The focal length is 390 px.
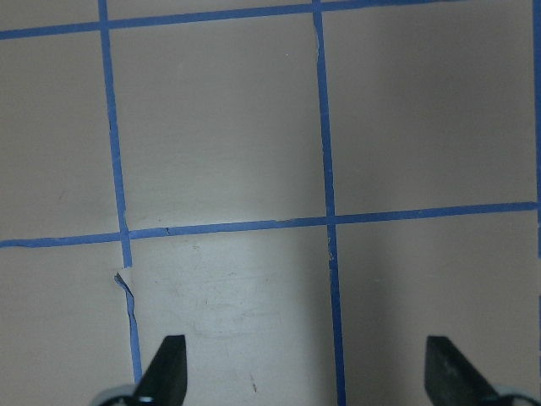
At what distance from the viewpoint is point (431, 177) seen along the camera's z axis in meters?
0.448

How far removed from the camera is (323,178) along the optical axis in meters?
0.450

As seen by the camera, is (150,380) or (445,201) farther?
(445,201)

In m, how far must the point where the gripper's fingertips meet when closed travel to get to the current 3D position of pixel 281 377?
0.341

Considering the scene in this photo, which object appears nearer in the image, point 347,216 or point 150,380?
point 150,380

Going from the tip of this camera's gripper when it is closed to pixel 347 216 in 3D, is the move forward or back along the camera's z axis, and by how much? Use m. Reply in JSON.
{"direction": "forward", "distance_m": 0.292}

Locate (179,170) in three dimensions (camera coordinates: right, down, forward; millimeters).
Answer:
(-107, -39, 451)

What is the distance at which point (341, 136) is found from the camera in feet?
1.464

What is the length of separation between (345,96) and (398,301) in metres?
0.245

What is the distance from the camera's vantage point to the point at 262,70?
442mm

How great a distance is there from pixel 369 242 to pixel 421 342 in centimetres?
13.5

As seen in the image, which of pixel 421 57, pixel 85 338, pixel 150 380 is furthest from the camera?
pixel 85 338

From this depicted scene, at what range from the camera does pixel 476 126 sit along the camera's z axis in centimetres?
44.3

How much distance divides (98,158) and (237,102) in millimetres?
173

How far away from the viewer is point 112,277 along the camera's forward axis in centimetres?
46.1

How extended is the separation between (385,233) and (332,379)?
7.29 inches

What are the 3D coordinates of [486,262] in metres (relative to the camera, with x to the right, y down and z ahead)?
(0.248, 0.067, 0.454)

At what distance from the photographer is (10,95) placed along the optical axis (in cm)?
44.8

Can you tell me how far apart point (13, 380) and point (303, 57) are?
516 mm

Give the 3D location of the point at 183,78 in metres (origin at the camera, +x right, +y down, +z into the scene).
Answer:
(-0.102, -0.143, 0.444)

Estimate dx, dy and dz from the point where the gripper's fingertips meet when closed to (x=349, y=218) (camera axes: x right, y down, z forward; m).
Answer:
(0.076, -0.041, 0.292)

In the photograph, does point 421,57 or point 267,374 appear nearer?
point 421,57

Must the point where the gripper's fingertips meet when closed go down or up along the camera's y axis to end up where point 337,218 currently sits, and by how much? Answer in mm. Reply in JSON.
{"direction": "up", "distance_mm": 41}

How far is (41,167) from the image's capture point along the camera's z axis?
45.3 cm

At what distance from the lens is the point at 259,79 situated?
44.3 centimetres

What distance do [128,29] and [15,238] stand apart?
0.277 meters

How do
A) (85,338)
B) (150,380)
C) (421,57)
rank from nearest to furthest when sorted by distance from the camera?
1. (150,380)
2. (421,57)
3. (85,338)
